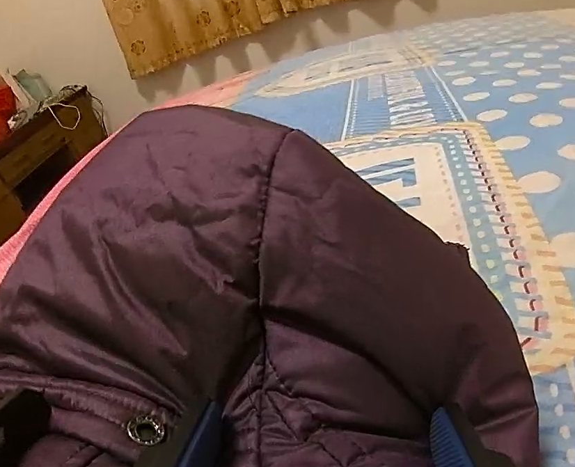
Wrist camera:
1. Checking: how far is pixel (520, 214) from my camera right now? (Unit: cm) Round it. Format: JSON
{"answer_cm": 24}
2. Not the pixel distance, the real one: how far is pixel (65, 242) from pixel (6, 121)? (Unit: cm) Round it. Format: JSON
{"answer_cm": 220}
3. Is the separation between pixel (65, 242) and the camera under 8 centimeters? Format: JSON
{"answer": false}
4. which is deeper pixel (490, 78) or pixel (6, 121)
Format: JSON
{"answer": "pixel (6, 121)"}
